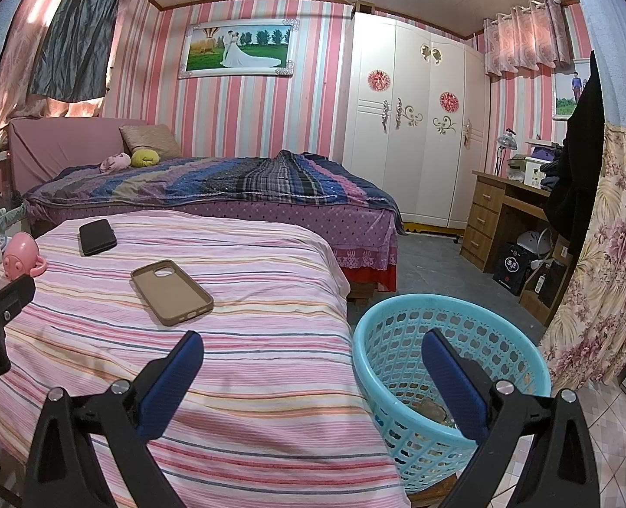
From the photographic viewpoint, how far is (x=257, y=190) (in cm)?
101.3

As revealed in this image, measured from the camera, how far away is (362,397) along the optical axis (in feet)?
0.69

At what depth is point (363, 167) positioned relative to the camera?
89.73 inches

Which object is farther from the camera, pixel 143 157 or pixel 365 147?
pixel 365 147

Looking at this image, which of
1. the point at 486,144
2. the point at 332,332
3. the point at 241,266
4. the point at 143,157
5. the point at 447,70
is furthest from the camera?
the point at 486,144

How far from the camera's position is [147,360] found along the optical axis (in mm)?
209

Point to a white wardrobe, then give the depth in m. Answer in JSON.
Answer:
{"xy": [414, 120], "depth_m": 2.136}

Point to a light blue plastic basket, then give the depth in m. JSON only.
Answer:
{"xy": [401, 346], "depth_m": 0.368}

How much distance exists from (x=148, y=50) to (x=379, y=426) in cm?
374.1

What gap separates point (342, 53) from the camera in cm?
234.5

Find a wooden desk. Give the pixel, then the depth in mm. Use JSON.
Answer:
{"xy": [501, 224], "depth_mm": 1589}

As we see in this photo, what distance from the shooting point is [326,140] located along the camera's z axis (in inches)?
108.17

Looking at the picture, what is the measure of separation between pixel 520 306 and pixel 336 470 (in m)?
1.73

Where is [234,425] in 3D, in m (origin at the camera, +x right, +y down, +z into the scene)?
(-0.059, 0.129, 0.165)

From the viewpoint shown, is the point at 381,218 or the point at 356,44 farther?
the point at 356,44

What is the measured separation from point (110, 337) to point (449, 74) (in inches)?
118.31

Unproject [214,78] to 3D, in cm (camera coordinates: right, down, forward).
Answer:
(-109.8, -195.7, 236.0)

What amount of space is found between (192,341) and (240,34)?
3.32 m

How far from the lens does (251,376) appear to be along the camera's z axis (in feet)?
0.70

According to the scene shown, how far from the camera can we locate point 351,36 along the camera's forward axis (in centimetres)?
205.9
